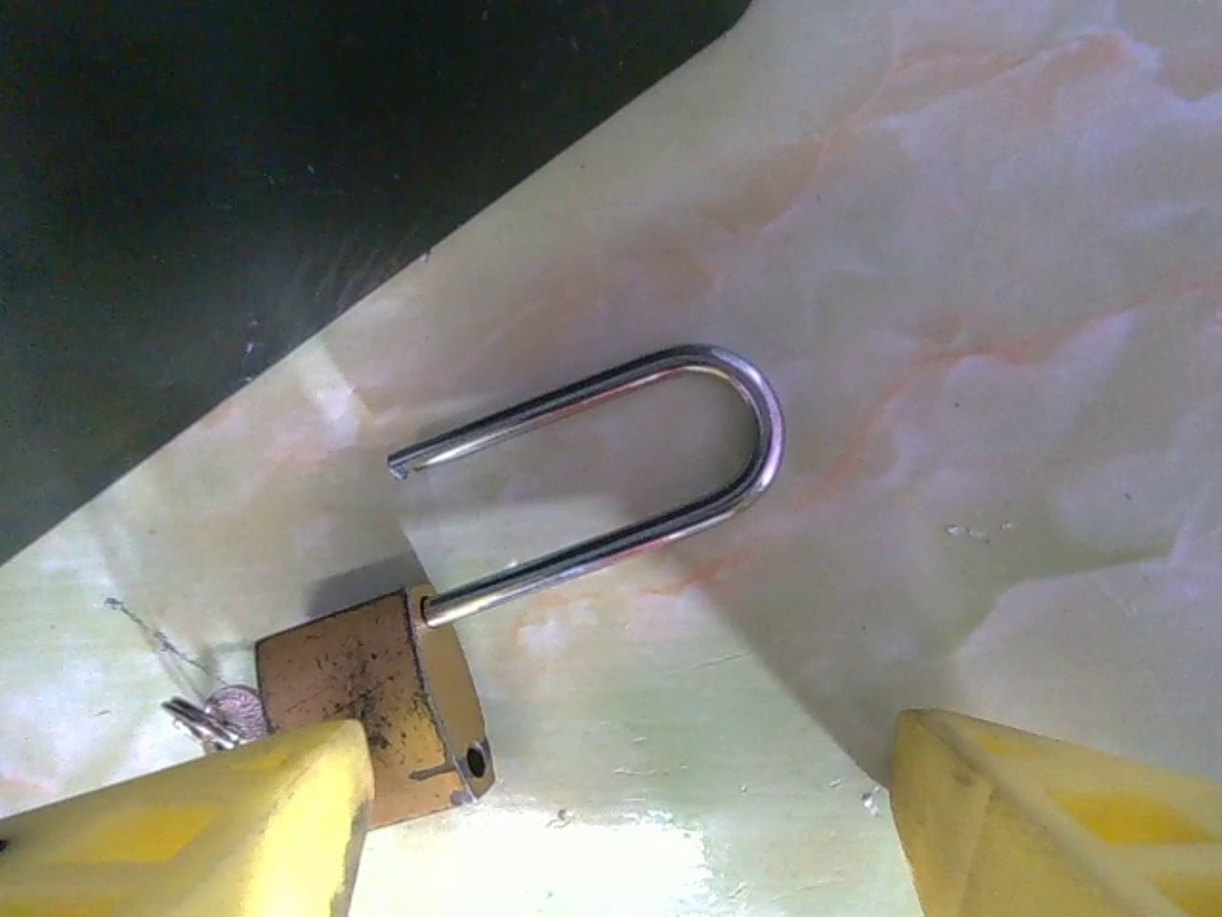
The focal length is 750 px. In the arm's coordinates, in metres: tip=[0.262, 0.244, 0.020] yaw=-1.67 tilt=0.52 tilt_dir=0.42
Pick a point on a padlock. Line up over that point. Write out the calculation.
Padlock: at (382, 698)
Where the gripper would land: (649, 724)
Gap right in the image ≈ -0.032 m
Gap up in the image ≈ 0.006 m
Image right, in the arm's axes = (cos(yaw), sin(yaw)) = (cos(-1.67), sin(-1.67)) = (-0.099, -0.995)
Image up, in the arm's axes = (-sin(yaw), cos(yaw)) = (0.995, -0.099)
Move = gap right × image right + gap up × image up = -0.032 × (-0.099, -0.995) + 0.006 × (0.995, -0.099) = (0.009, 0.031) m
Target = tip + move = (0.262, 0.244) + (0.009, 0.031) = (0.271, 0.275) m
Length of the move = √(0.009² + 0.031²) = 0.032 m
Lined up to begin with (within 0.02 m)? 0.032 ≥ 0.02, so no
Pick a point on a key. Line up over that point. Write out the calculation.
Key: at (214, 717)
Where the gripper would land: (649, 724)
Gap right in the image ≈ -0.069 m
Gap up in the image ≈ -0.003 m
Image right, in the arm's axes = (cos(yaw), sin(yaw)) = (cos(-1.67), sin(-1.67)) = (-0.099, -0.995)
Image up, in the arm's axes = (-sin(yaw), cos(yaw)) = (0.995, -0.099)
Move = gap right × image right + gap up × image up = -0.069 × (-0.099, -0.995) + (-0.003) × (0.995, -0.099) = (0.004, 0.069) m
Target = tip + move = (0.262, 0.244) + (0.004, 0.069) = (0.266, 0.313) m
Length of the move = √(0.004² + 0.069²) = 0.069 m
Lined up to begin with (within 0.02 m)? 0.069 ≥ 0.02, so no
